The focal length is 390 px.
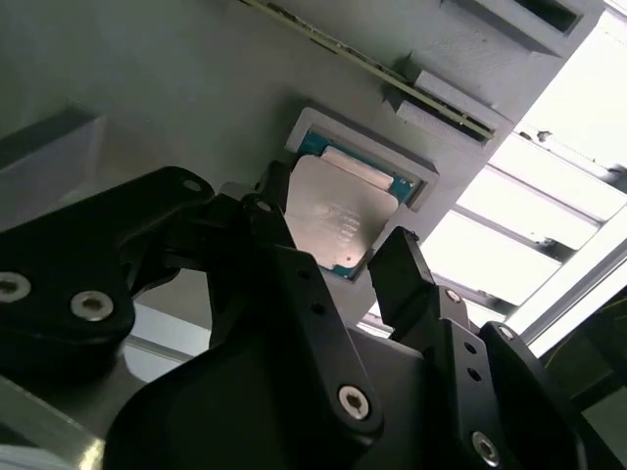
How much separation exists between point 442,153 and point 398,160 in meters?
0.02

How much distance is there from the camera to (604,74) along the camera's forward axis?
142mm

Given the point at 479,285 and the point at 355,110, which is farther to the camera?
the point at 479,285

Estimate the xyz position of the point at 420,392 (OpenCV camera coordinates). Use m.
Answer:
(0.023, 0.033, 0.080)

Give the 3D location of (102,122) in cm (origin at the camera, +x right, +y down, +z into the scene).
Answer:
(-8.2, -4.3, 15.1)

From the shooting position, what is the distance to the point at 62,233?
0.231 ft

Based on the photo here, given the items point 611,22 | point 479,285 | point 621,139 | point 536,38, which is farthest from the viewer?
point 479,285

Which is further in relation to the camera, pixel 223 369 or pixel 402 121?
pixel 402 121

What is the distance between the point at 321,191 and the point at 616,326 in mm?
1530

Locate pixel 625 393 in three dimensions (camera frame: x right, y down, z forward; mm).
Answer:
(1142, 584, 1398)

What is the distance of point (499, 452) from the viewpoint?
0.216 feet

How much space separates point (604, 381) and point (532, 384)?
1.79 metres

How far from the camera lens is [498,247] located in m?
0.18

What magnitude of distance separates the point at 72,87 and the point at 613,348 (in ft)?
4.97

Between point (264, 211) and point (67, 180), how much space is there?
0.09 meters

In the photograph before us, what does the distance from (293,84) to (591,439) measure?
133 millimetres

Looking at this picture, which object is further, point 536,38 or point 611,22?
point 611,22

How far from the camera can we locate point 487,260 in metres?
0.19

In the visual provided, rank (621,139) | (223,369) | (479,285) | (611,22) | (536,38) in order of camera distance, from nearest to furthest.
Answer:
1. (223,369)
2. (536,38)
3. (611,22)
4. (621,139)
5. (479,285)

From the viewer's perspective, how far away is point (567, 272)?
0.619 feet

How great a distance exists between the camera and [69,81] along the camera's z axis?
5.69 inches

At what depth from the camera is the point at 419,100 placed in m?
0.12

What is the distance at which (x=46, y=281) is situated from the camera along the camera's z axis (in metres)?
0.06
